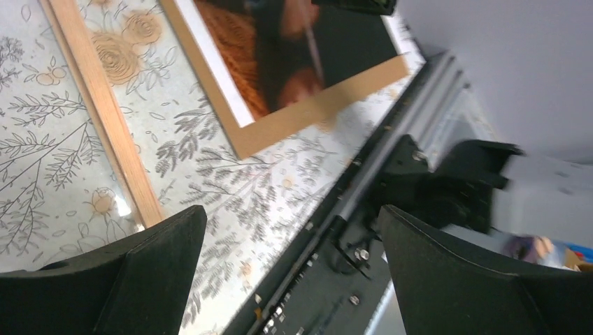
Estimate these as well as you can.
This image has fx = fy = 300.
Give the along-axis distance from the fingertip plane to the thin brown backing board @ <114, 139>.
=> 8.2 cm
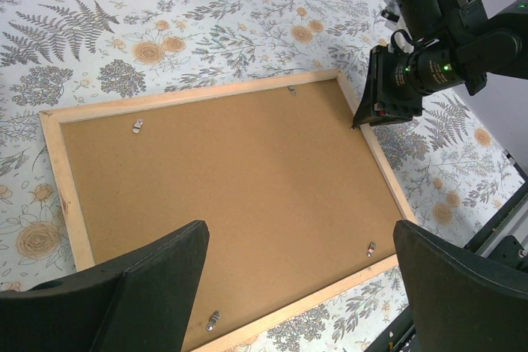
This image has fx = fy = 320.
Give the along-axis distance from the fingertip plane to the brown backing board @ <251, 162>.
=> 23.6 cm
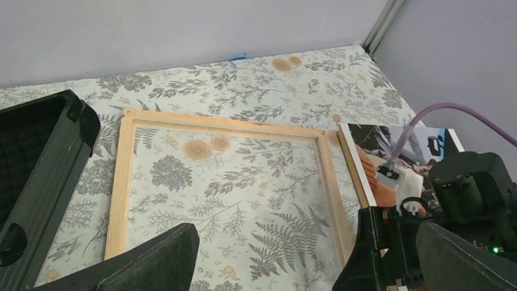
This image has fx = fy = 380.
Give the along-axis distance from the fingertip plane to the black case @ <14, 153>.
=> 17.4 cm
